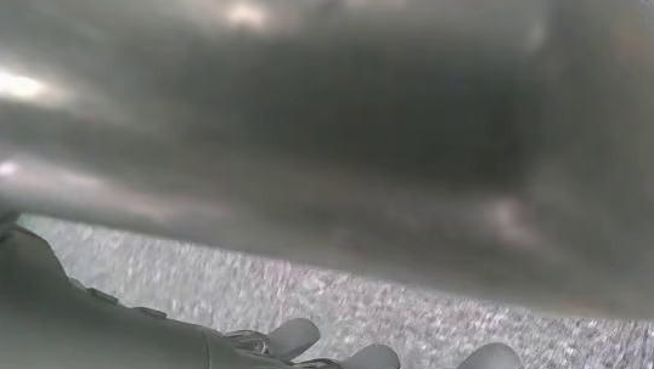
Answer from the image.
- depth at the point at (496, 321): 63 cm
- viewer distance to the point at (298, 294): 86 cm
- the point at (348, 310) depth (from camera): 79 cm
